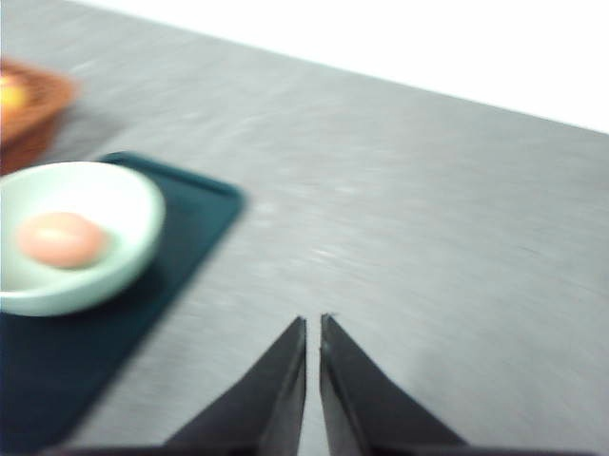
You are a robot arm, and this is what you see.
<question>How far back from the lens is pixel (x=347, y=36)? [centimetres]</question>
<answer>63.2 cm</answer>
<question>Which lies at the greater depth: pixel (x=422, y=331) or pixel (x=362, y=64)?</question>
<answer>pixel (x=362, y=64)</answer>
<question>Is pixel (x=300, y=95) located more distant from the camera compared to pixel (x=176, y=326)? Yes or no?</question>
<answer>yes</answer>
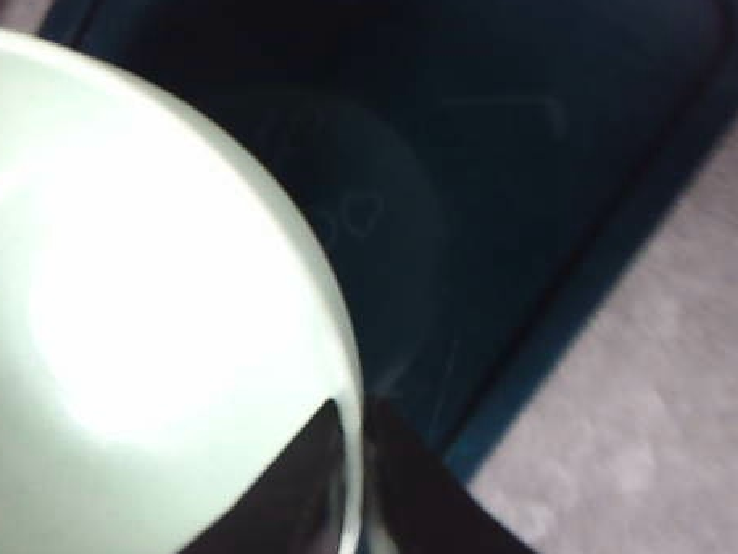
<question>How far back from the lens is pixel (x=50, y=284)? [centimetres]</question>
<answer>16.1 cm</answer>
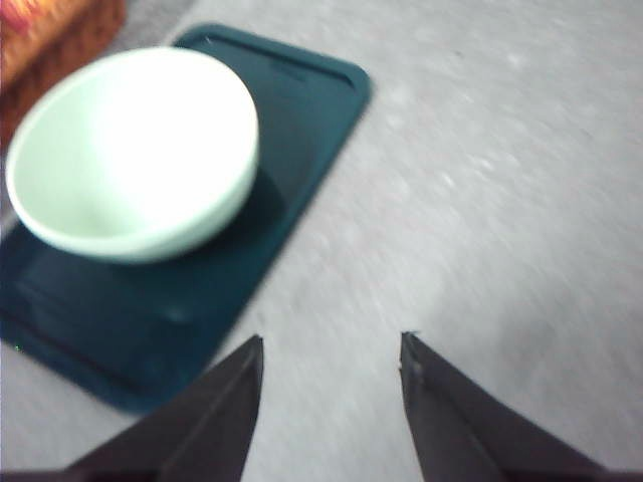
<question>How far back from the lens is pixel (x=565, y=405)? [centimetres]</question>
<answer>22.7 cm</answer>
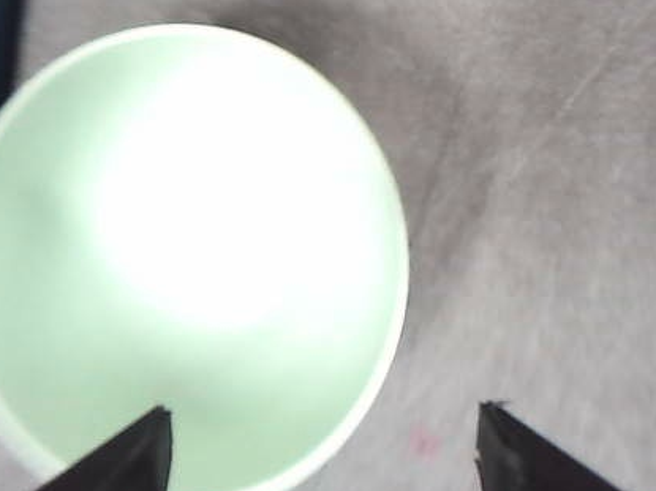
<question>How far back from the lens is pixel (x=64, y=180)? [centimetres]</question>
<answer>23.6 cm</answer>
